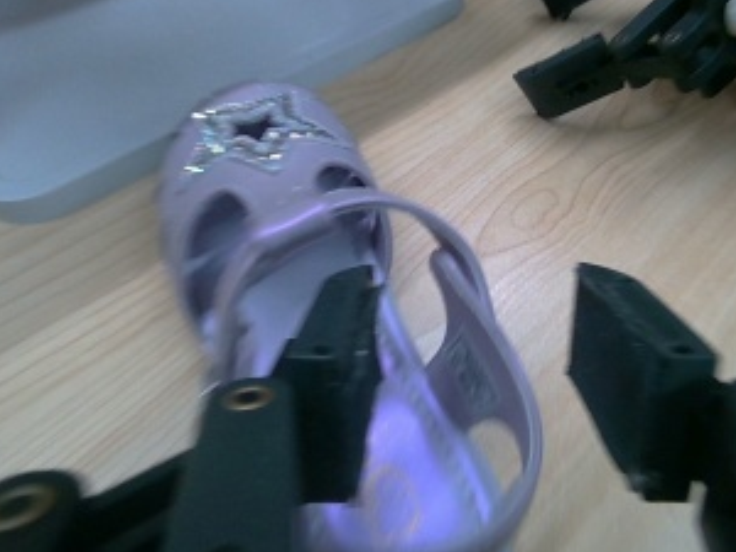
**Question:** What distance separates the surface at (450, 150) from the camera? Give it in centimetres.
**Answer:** The camera is 21.9 centimeters from the surface at (450, 150).

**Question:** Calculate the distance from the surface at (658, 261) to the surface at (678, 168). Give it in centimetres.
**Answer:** Straight line: 5.4 centimeters.

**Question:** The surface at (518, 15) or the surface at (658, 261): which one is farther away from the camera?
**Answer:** My answer is the surface at (518, 15).

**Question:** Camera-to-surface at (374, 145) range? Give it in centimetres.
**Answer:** Depth: 22.1 centimeters.

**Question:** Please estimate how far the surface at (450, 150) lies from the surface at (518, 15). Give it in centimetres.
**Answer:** About 11.2 centimeters, straight-line.

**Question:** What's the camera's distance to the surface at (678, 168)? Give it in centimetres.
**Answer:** Close to 21.4 centimeters.

